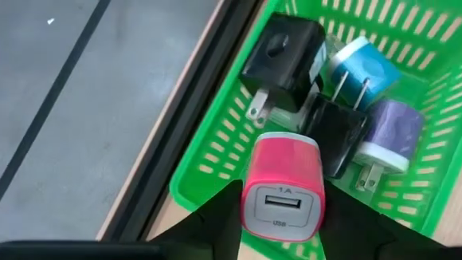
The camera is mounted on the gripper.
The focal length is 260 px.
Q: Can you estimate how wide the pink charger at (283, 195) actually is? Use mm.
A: 27 millimeters
